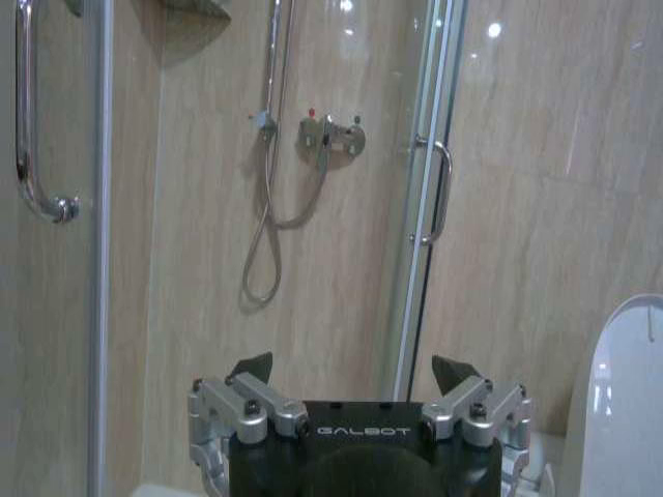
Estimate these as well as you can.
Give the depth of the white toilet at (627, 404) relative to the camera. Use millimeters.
~747 millimetres
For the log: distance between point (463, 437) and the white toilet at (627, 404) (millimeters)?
~884 millimetres
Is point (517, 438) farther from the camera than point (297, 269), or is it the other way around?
point (297, 269)
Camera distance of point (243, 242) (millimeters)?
~1065 millimetres
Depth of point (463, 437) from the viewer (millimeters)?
~127 millimetres
